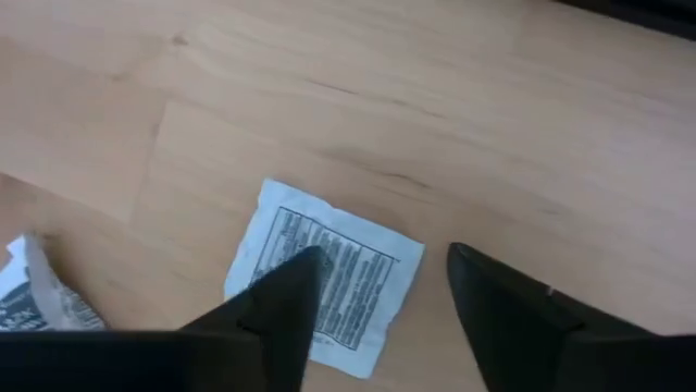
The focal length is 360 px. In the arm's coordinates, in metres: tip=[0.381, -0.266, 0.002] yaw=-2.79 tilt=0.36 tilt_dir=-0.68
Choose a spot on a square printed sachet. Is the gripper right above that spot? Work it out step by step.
Square printed sachet: at (325, 267)
Spot straight below the gripper: (384, 258)
Error right in the picture ≈ -0.017 m
Error up in the picture ≈ -0.002 m
Picture right, in the arm's axes = (cos(yaw), sin(yaw)) = (cos(-2.79), sin(-2.79)) = (-0.939, -0.344)
Picture up, in the arm's axes = (-sin(yaw), cos(yaw)) = (0.344, -0.939)
Move = error right * picture right + error up * picture up = -0.017 * (-0.939, -0.344) + (-0.002) * (0.344, -0.939) = (0.015, 0.008) m
New position = tip + move = (0.381, -0.266) + (0.015, 0.008) = (0.396, -0.258) m
Length of the move = sqrt(0.015^2 + 0.008^2) = 0.017 m
Lined up (within 0.02 m)? 0.017 < 0.02, so yes
